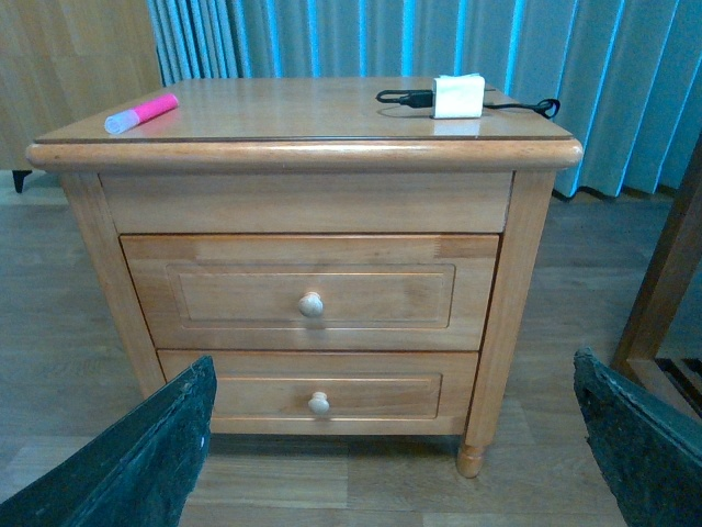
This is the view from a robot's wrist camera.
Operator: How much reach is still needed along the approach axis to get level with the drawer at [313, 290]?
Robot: approximately 30.3 cm
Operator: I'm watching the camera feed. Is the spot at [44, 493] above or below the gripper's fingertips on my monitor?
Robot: below
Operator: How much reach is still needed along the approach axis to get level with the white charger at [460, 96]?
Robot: approximately 37.0 cm
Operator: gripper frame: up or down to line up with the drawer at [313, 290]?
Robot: down
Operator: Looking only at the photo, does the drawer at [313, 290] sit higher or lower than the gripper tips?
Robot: higher
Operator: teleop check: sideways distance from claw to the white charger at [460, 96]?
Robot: right 9.5 cm
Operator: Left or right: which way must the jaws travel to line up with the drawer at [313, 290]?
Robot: left
